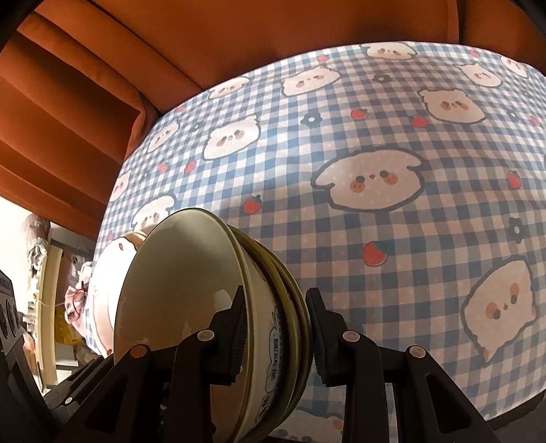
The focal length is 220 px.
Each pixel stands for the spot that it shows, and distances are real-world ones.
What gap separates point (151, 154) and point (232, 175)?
26.8 cm

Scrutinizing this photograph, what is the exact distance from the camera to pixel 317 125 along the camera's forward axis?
262mm

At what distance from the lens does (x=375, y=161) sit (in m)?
0.212

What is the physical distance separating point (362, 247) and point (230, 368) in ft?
0.518

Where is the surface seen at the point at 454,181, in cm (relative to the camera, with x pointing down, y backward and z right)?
(-4.5, -16.8, 18.3)

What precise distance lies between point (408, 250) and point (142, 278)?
208 mm

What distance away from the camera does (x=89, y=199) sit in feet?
2.179

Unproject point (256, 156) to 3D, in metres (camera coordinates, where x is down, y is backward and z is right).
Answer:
(-0.084, -0.279, -0.021)

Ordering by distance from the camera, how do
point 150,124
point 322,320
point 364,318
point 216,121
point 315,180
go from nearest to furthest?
point 322,320 → point 364,318 → point 315,180 → point 216,121 → point 150,124

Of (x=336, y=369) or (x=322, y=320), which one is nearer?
(x=336, y=369)

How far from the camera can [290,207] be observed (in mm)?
229

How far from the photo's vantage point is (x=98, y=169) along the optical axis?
0.552 m

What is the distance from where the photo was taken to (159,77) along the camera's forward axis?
0.367 m

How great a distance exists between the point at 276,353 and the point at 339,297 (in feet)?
0.395

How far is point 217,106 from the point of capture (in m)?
0.385

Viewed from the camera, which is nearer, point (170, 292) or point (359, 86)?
point (170, 292)

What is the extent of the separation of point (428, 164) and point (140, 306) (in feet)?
0.930

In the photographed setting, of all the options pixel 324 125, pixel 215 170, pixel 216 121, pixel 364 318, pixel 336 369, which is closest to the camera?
pixel 336 369

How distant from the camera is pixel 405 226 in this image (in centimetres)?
17.5

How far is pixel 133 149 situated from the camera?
18.75 inches

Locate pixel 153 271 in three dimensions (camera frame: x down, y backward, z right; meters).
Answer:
(0.030, -0.123, -0.075)

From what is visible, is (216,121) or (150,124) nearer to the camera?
(216,121)

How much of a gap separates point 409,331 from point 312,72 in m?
0.396
